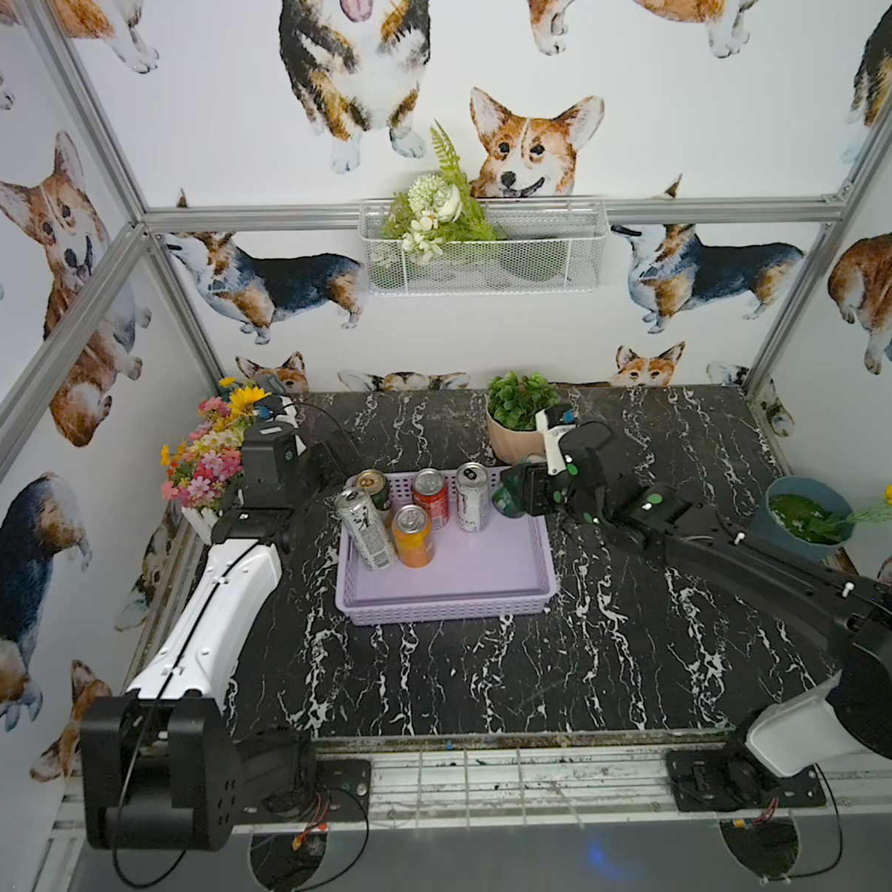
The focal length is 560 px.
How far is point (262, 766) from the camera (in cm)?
57.2
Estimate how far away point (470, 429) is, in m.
1.18
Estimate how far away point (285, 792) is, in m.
0.64
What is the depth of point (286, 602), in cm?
93.1
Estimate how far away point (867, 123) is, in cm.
86.7
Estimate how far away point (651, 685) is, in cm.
84.5
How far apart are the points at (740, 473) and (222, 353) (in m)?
1.09
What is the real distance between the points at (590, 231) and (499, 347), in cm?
32.2
